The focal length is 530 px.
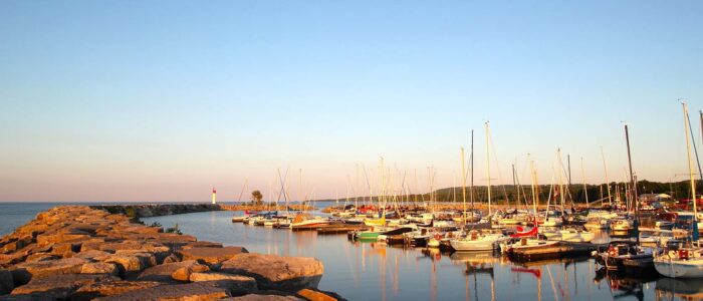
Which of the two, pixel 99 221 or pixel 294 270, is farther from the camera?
pixel 99 221

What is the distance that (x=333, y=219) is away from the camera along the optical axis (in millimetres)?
68750

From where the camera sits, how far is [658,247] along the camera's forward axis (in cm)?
2806

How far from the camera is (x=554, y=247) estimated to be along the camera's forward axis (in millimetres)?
33375

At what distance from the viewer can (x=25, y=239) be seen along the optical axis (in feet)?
63.1

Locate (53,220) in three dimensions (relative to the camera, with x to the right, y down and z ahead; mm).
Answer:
(-16750, 3926, 29984)

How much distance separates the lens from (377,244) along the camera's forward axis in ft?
142

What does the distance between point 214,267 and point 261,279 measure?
4.31ft

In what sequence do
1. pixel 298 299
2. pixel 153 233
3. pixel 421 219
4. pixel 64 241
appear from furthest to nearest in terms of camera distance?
pixel 421 219, pixel 153 233, pixel 64 241, pixel 298 299

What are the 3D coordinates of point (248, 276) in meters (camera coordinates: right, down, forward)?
(-1.63, 2.00, 8.45)

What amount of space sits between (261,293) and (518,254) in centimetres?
2852

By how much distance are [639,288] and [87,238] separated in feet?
72.9

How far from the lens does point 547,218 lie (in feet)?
176

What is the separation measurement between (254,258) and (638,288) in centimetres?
2032

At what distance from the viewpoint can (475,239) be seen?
117ft

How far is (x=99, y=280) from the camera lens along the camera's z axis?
24.8ft

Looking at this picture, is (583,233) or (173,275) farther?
(583,233)

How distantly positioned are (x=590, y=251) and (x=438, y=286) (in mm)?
15023

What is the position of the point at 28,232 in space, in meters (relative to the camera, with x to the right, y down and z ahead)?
(-14.41, 3.65, 23.80)

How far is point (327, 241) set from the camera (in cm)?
4625

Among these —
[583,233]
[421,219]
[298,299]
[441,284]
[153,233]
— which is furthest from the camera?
[421,219]

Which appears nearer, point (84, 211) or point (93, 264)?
point (93, 264)

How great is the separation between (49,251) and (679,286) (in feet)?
79.6
